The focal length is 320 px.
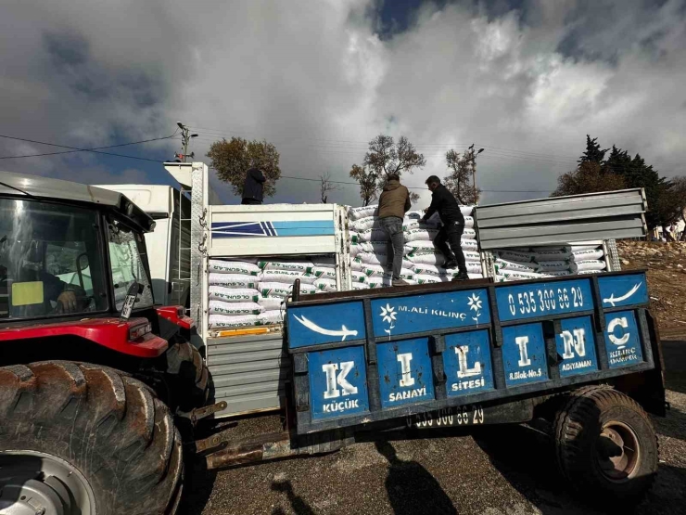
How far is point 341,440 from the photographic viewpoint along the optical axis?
2473mm

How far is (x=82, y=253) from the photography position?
7.43 feet

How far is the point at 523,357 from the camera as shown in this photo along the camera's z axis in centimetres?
255

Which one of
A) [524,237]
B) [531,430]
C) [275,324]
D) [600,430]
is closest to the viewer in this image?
[600,430]

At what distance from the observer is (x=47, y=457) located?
1744 mm

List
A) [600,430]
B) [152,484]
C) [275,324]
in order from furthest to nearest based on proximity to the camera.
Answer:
1. [275,324]
2. [600,430]
3. [152,484]

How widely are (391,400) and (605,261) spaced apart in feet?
16.1

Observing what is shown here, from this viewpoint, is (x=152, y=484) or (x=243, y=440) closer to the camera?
(x=152, y=484)

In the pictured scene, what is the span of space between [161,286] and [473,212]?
4.62 meters

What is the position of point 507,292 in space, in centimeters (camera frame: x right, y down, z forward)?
(130, 28, 257)

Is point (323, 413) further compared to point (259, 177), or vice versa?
point (259, 177)

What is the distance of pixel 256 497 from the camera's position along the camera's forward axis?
261cm

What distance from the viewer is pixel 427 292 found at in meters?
2.44

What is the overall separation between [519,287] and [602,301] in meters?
0.76

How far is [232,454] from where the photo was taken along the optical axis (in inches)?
92.1

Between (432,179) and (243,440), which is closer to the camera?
(243,440)

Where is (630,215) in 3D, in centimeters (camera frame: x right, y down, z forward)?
(404, -59, 455)

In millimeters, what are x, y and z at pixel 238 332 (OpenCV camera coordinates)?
(-1253, 902, 3895)

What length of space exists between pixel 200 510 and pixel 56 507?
3.72 feet

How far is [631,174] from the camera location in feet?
120

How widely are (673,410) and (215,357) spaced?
544cm

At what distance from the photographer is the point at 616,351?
2723 millimetres

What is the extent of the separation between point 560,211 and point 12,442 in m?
5.91
